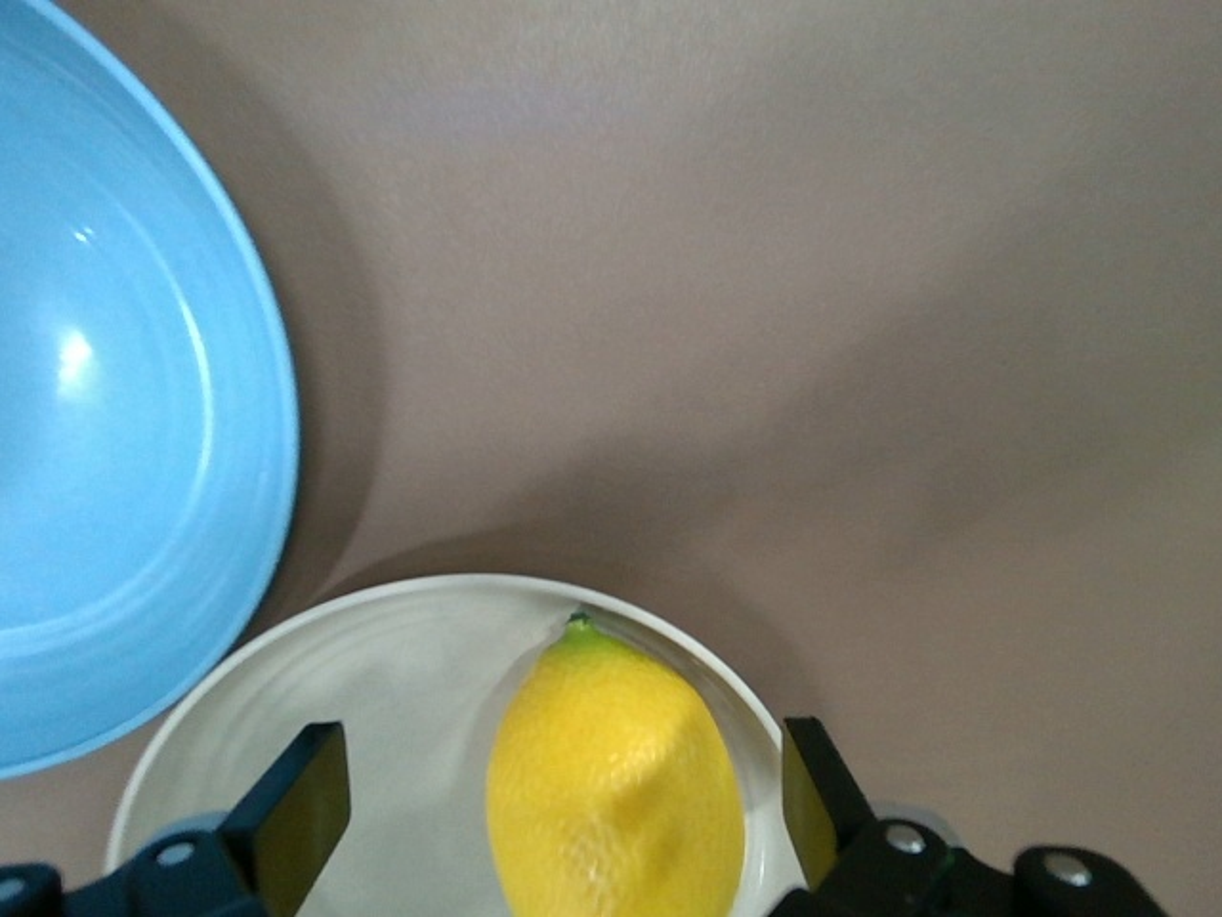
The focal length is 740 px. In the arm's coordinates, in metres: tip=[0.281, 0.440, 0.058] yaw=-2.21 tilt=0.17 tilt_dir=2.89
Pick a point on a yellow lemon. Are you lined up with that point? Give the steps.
Yellow lemon: pixel (613, 784)
Going straight down, the gripper lands at: (567, 726)
Error right in the image: about 0.010 m
Error up in the image: about -0.008 m
Image right, in the arm's axes = (cos(yaw), sin(yaw)) = (cos(-2.21), sin(-2.21)) = (-0.597, -0.803)
Image up, in the arm's axes = (-sin(yaw), cos(yaw)) = (0.803, -0.597)
Move = error right * image right + error up * image up = 0.010 * (-0.597, -0.803) + (-0.008) * (0.803, -0.597) = (-0.012, -0.003) m
Target = tip + move = (0.281, 0.440) + (-0.012, -0.003) = (0.269, 0.437) m
Distance to move = sqrt((-0.012)^2 + (-0.003)^2) = 0.012 m
Lined up (within 0.02 m)? 0.012 < 0.02, so yes
